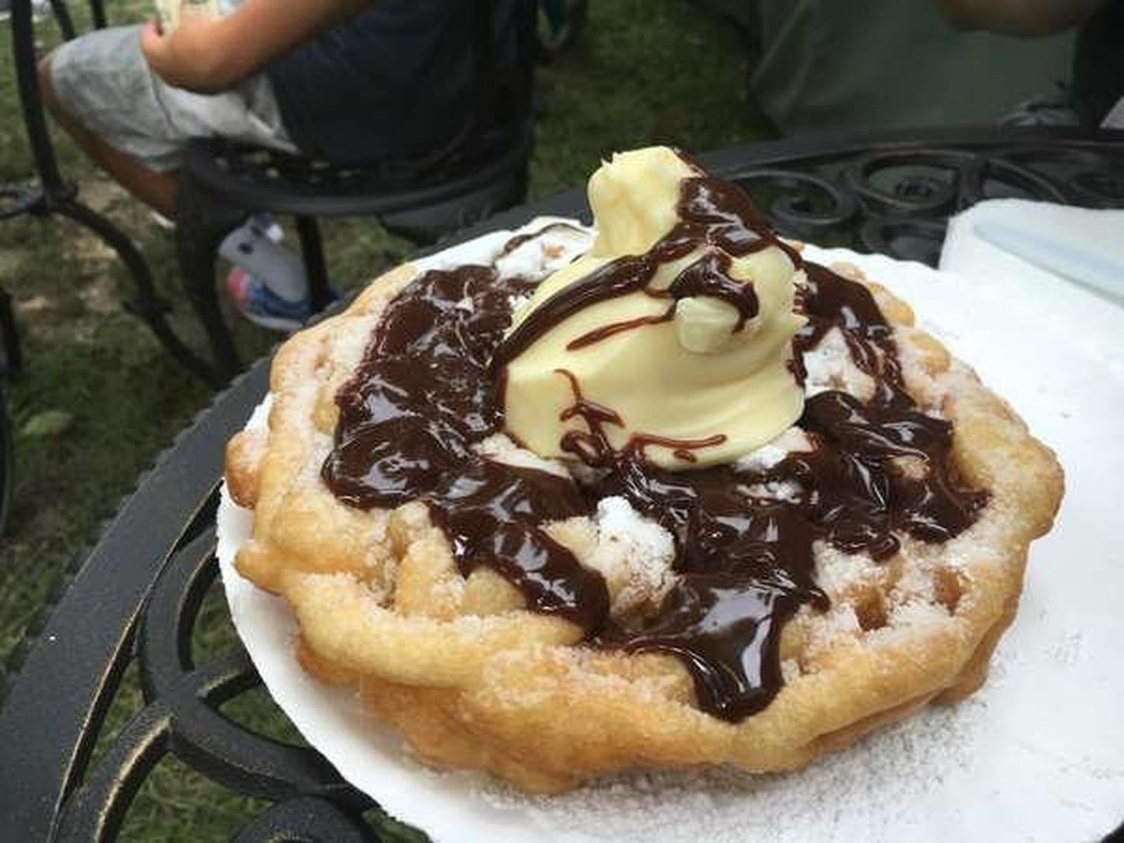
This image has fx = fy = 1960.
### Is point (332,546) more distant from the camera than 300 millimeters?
Yes

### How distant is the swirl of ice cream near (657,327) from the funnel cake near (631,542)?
Around 52 millimeters

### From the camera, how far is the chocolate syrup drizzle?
Around 443 millimeters

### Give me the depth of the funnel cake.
Around 434 millimeters

